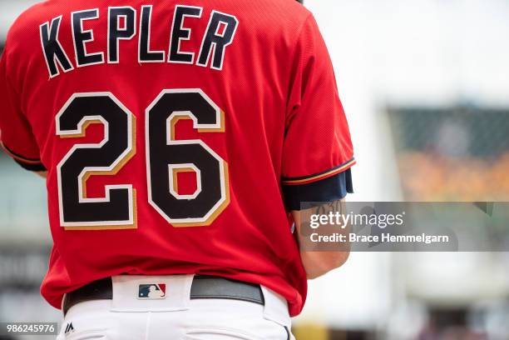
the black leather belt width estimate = 0.04 m
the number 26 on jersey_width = 0.26 m
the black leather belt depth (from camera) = 1.77 m
